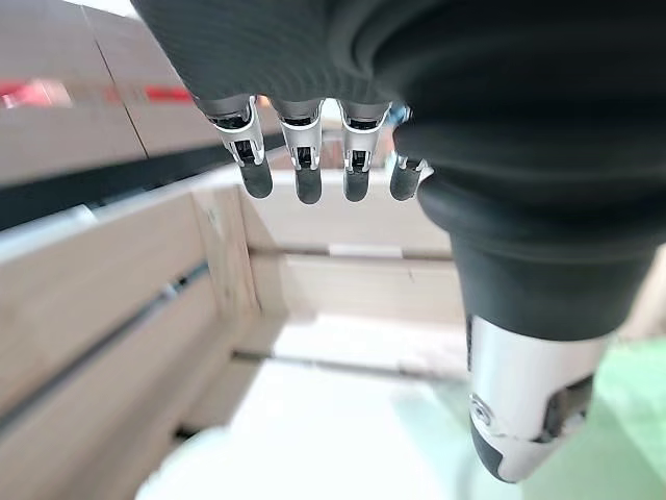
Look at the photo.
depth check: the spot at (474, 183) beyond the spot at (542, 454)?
No

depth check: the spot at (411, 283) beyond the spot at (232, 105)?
Yes

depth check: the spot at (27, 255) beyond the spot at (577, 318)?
Yes

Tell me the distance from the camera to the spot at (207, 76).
7.5 centimetres

